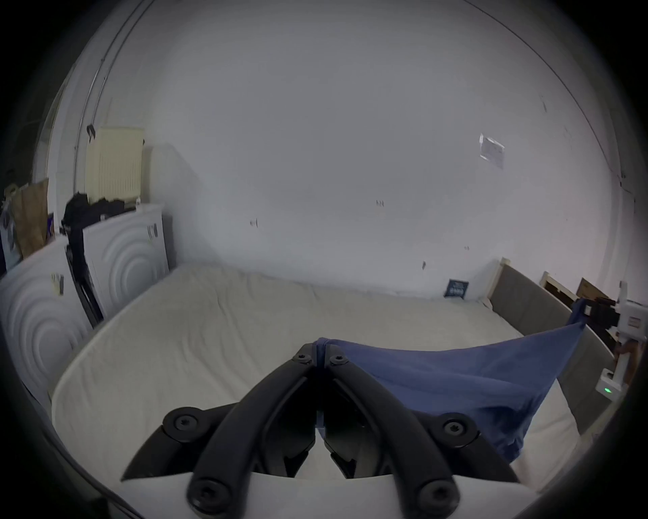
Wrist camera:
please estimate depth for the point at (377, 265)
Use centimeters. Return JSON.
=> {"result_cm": 103.7}
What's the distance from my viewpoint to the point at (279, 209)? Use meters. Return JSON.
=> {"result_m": 0.960}
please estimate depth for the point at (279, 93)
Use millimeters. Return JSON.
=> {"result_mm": 725}
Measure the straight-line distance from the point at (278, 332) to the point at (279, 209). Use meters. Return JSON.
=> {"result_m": 0.617}
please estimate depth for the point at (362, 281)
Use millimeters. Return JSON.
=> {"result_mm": 1075}
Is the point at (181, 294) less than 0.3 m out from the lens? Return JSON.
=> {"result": false}
